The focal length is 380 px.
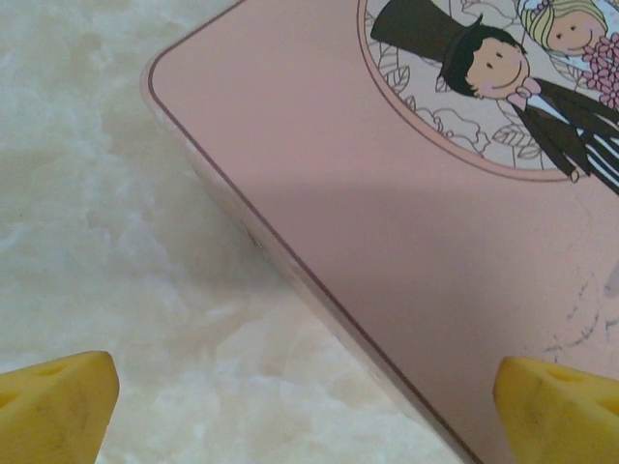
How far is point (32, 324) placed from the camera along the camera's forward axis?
7.40 inches

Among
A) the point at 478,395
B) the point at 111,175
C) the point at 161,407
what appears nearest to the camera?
the point at 478,395

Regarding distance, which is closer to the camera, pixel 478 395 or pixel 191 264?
pixel 478 395

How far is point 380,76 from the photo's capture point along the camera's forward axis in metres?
0.13

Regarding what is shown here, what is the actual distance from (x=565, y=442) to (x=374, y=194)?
0.07 m

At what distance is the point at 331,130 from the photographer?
12.3 centimetres

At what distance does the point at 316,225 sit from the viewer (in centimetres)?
11.5

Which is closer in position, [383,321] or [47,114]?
[383,321]

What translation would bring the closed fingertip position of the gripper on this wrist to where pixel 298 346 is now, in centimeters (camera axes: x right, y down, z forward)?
(-0.3, 2.1, 9.5)

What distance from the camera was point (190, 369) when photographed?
18.4 centimetres

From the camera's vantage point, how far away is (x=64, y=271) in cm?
19.5

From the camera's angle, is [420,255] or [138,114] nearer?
[420,255]

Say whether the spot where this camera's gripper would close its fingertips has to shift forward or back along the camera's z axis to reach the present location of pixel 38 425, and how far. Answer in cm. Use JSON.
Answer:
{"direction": "back", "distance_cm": 2.5}

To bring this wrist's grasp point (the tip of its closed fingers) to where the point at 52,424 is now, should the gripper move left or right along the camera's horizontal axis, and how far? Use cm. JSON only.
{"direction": "left", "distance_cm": 4.9}

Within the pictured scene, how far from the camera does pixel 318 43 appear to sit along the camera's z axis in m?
0.13

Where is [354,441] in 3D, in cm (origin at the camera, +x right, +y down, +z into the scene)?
(2.4, 9.7, 17.8)

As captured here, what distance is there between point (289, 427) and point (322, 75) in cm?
15.4

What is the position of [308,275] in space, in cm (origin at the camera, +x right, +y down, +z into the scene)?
(0.1, 1.2, 11.1)

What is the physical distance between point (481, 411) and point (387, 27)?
125 mm

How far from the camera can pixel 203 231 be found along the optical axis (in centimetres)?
20.2

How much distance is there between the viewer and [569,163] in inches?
4.73

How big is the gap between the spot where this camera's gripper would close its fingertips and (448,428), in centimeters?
3.9

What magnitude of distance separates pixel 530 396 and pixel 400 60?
0.352 ft

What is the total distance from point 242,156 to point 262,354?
0.11 meters

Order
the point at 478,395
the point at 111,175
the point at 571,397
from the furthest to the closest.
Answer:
the point at 111,175, the point at 478,395, the point at 571,397

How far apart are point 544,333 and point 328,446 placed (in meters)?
0.12

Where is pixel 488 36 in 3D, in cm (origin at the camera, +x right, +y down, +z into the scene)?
(6.6, -7.0, 13.3)
